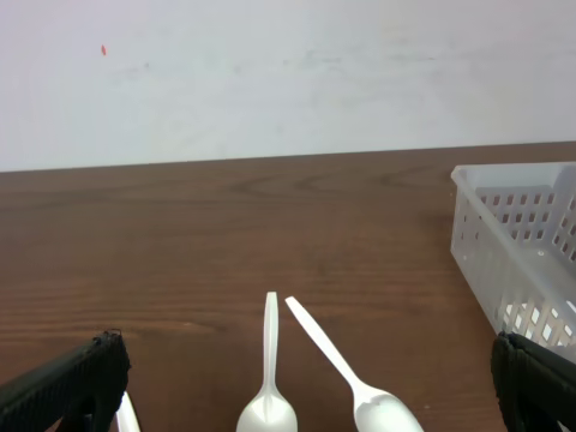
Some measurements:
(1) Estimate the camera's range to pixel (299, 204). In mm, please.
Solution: 490mm
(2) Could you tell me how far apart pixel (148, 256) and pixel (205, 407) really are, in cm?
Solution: 19.4cm
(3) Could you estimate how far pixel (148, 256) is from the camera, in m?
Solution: 0.411m
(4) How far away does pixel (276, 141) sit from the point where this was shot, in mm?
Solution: 598mm
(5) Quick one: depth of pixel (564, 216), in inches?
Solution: 14.2in
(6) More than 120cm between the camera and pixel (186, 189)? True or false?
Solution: False
